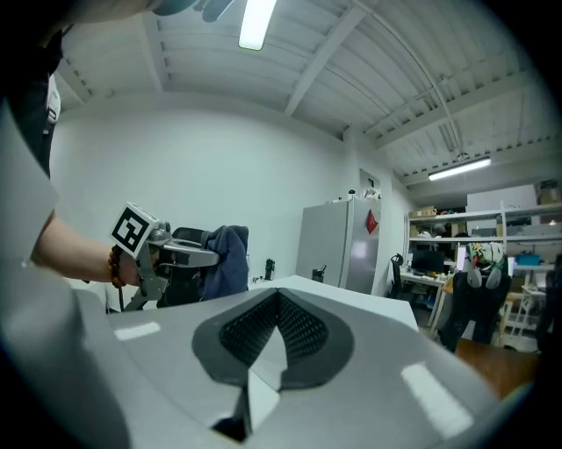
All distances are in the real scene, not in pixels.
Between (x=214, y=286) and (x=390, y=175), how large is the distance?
2674mm

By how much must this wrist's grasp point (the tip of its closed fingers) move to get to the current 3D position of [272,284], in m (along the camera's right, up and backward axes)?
(-0.018, -0.167, -0.337)

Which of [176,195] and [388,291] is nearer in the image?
[176,195]

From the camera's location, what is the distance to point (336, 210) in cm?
94.8

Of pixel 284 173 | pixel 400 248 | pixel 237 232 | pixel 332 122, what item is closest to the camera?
pixel 237 232

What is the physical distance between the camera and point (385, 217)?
1614 mm

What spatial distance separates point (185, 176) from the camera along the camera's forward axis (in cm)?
103.8

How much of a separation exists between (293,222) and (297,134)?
3.589ft

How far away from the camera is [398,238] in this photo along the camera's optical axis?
207.1 centimetres

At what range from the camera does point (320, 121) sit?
1650 millimetres

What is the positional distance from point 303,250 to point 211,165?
1.18 metres

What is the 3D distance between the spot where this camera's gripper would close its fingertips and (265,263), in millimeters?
1199

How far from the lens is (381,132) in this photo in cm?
154.3

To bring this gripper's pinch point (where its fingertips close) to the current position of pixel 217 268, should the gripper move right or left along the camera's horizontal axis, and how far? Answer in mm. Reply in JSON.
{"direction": "left", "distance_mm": 110}

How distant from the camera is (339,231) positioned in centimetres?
89.8

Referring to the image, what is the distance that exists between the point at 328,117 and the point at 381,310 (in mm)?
2221

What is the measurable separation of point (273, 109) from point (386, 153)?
80.36 inches

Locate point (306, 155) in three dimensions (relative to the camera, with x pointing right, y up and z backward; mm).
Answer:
(325, 806, -1483)

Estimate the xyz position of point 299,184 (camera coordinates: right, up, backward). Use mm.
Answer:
(210, 417, -1419)

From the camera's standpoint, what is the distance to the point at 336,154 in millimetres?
1657

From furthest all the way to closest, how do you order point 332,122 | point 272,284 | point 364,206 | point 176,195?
1. point 332,122
2. point 176,195
3. point 364,206
4. point 272,284

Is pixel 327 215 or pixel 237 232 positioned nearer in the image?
pixel 237 232

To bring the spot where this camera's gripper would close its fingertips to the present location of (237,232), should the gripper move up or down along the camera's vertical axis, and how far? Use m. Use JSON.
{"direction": "up", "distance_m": 0.033}

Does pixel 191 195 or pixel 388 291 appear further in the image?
pixel 388 291

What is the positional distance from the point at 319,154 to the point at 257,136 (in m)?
0.79

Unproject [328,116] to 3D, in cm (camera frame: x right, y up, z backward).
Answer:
(69.9, 152.1, -153.3)

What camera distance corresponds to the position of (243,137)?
4.065 ft
